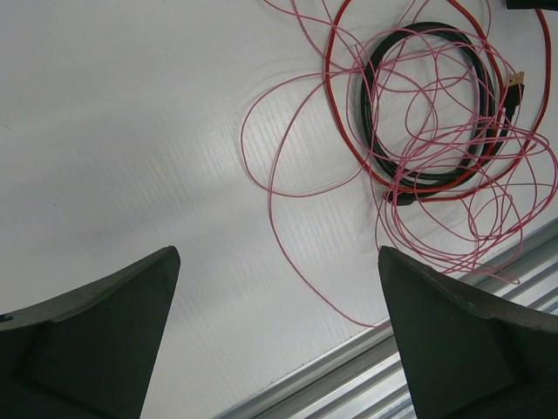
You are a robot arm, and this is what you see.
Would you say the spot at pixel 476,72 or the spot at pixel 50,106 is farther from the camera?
I think the spot at pixel 476,72.
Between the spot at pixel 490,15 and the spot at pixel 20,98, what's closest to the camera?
The spot at pixel 20,98 is closer.
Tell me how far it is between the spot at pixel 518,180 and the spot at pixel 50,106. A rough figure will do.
Somewhere around 403 mm.
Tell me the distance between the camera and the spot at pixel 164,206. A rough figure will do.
245 mm, roughly.
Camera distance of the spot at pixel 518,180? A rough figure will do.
337 mm from the camera.
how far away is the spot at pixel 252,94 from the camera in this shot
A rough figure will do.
I'd say 248 mm.
